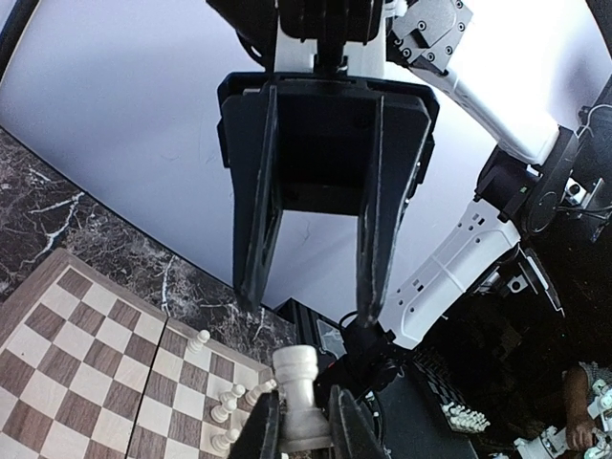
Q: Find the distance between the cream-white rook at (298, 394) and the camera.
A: 8.5 cm
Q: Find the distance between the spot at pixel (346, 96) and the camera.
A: 12.1 cm
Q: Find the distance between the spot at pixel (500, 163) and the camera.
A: 32.9 cm
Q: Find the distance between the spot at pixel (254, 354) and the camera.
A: 42.2 cm
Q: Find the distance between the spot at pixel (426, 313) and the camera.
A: 35.0 cm
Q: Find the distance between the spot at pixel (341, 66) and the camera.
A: 13.5 cm
